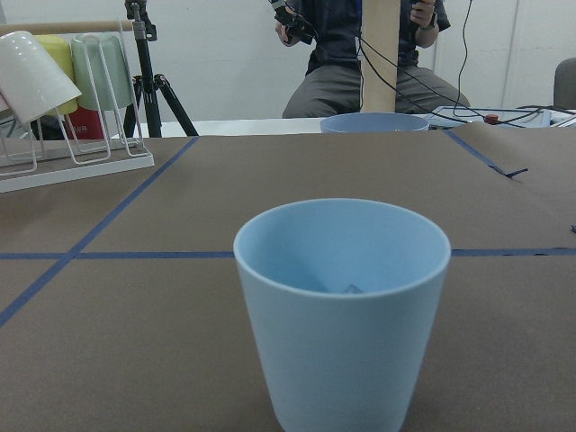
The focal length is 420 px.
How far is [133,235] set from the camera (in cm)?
35.9

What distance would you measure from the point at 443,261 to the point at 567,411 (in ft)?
0.341

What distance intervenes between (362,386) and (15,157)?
59.8cm

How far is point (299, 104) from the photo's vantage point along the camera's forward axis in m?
1.426

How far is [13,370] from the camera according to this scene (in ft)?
0.713

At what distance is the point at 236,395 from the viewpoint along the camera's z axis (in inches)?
7.76

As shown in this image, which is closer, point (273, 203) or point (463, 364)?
point (463, 364)

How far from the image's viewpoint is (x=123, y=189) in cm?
47.0

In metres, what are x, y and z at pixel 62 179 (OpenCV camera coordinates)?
(-0.270, -0.046, 0.500)

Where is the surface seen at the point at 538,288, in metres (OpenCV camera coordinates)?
(0.158, 0.044, 0.265)

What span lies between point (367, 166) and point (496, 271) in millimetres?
251

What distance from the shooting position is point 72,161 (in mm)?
541

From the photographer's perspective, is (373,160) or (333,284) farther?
(373,160)

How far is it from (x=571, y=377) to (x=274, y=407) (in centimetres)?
14.2

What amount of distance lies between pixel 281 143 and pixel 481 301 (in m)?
0.427

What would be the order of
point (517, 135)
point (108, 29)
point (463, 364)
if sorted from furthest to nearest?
1. point (517, 135)
2. point (108, 29)
3. point (463, 364)

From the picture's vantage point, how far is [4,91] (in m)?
0.445

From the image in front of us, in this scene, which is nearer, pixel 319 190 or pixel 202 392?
pixel 202 392

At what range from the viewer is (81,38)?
1.657ft

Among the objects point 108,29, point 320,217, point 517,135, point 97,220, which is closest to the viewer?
point 320,217

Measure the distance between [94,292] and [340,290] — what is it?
0.586ft

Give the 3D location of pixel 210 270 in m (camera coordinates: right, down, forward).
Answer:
(-0.056, 0.037, 0.301)

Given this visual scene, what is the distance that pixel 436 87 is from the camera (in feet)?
4.654
